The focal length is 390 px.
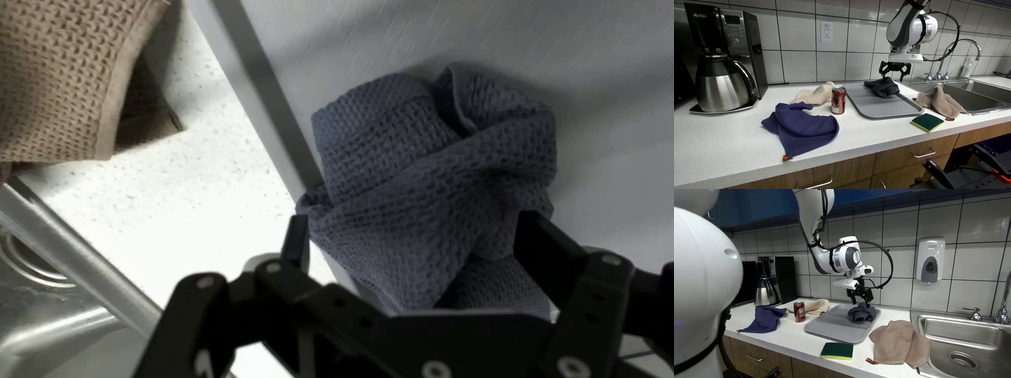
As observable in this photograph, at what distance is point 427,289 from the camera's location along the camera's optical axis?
0.17m

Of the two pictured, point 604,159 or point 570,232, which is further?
point 570,232

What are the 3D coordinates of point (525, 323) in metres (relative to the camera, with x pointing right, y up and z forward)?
(0.045, -0.033, 0.093)

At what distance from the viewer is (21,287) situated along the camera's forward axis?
0.50 m

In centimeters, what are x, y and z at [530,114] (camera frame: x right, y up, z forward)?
(8.6, 3.4, 17.4)

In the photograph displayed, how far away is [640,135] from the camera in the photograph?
0.22 metres

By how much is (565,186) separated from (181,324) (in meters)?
0.24

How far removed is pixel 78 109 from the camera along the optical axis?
0.18 m

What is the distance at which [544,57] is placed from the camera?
0.655 feet

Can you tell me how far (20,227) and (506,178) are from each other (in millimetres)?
334

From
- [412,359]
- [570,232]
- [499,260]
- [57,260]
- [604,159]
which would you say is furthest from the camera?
[57,260]

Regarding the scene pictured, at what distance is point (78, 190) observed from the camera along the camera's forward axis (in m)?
0.26

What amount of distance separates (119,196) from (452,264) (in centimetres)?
22.2

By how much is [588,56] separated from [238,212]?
0.23 m

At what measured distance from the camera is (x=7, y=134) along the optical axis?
189 millimetres

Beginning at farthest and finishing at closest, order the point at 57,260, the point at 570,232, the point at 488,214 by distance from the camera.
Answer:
1. the point at 57,260
2. the point at 570,232
3. the point at 488,214

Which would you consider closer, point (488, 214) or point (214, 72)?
point (488, 214)

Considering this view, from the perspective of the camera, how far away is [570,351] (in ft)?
0.24

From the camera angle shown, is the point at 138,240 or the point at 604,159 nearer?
the point at 604,159

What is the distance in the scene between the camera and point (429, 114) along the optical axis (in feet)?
0.57

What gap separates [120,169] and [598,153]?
29.8 centimetres

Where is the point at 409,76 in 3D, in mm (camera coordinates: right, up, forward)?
(34, 54, 186)

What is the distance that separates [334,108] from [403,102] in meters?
0.03
